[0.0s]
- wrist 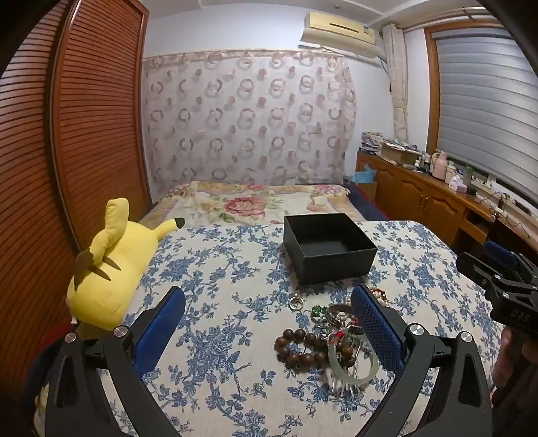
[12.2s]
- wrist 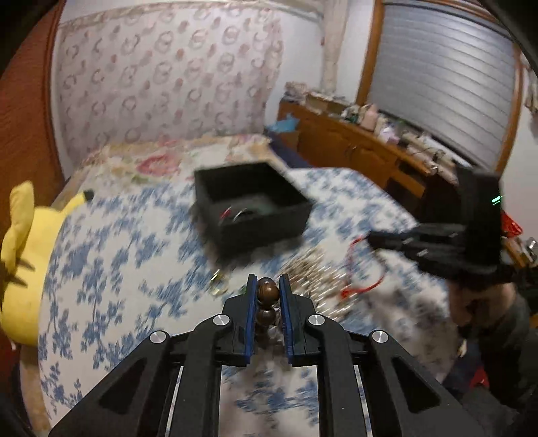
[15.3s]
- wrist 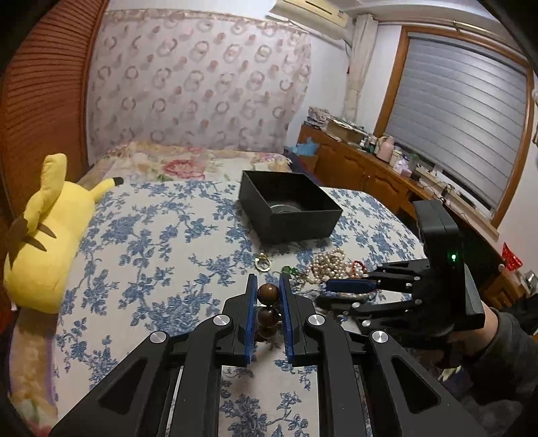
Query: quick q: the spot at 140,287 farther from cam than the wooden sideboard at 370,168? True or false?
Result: false
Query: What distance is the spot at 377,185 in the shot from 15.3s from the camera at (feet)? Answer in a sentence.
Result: The distance between the lens and the spot at 377,185 in the shot from 15.3s is 4.7 ft.
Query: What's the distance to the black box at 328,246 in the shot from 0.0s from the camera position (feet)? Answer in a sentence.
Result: In camera coordinates, the black box at 328,246 in the shot from 0.0s has a depth of 1.3 ft.
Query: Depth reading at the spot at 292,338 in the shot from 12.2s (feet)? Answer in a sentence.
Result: Looking through the camera, the spot at 292,338 in the shot from 12.2s is about 0.2 ft away.
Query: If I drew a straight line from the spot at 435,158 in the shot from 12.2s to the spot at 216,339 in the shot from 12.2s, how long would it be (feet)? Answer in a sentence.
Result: The spot at 435,158 in the shot from 12.2s and the spot at 216,339 in the shot from 12.2s sit about 5.8 ft from each other.
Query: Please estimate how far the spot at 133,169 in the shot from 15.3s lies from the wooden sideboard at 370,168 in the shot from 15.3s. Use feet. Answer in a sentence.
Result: The distance separating the spot at 133,169 in the shot from 15.3s and the wooden sideboard at 370,168 in the shot from 15.3s is roughly 5.4 ft.
